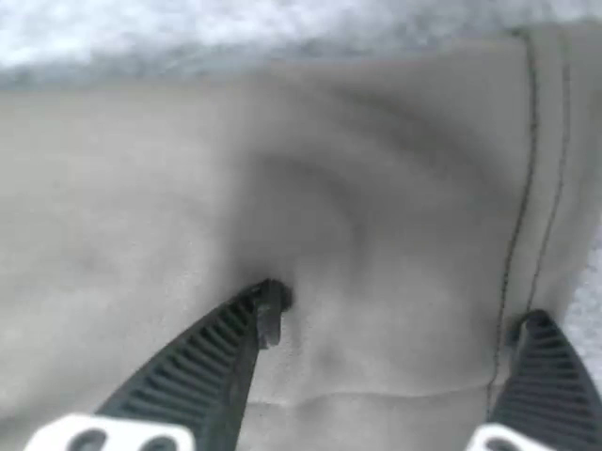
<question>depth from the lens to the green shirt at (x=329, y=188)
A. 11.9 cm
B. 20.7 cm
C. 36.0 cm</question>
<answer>A.</answer>
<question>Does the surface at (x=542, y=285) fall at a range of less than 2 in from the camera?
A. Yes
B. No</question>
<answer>B.</answer>
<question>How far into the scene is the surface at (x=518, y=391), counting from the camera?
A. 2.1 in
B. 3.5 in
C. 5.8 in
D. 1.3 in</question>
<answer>B.</answer>
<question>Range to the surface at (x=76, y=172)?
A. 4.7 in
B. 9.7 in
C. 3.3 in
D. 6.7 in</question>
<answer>A.</answer>
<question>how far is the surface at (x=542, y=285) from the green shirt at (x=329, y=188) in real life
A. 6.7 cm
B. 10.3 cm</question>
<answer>A.</answer>
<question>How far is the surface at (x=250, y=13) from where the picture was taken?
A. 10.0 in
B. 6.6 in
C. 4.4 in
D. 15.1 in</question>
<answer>C.</answer>
